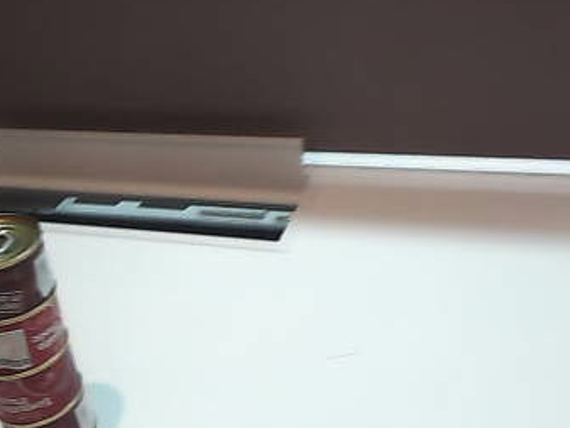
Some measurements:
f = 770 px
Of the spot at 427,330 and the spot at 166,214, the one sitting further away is the spot at 166,214.
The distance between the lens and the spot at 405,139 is 74.9 centimetres.
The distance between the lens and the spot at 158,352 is 58.5 centimetres.
